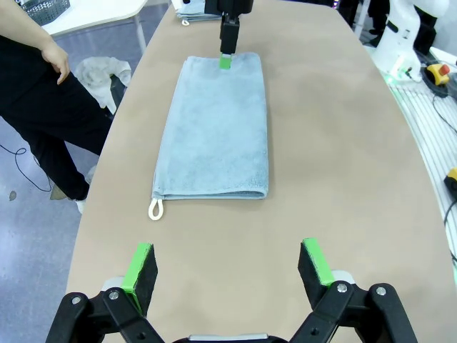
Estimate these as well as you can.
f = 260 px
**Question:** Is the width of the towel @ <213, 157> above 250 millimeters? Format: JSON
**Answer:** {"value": false}

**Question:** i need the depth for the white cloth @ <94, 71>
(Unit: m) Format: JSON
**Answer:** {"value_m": 1.199}

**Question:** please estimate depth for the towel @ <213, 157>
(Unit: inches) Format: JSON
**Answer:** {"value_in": 16.0}

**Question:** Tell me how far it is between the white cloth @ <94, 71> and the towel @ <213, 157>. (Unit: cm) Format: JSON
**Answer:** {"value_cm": 118.5}

